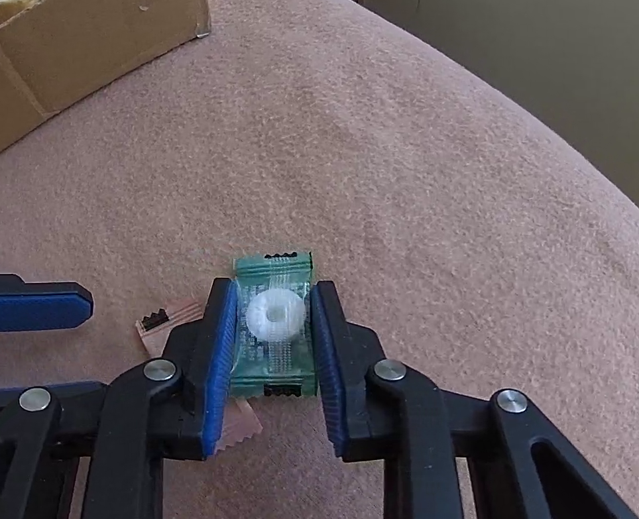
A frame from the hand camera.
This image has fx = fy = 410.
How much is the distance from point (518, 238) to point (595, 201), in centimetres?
about 4.8 cm
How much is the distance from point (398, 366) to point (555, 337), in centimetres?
about 7.8 cm
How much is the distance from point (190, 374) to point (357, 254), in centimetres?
about 7.4 cm
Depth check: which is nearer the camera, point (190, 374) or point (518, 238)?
point (190, 374)
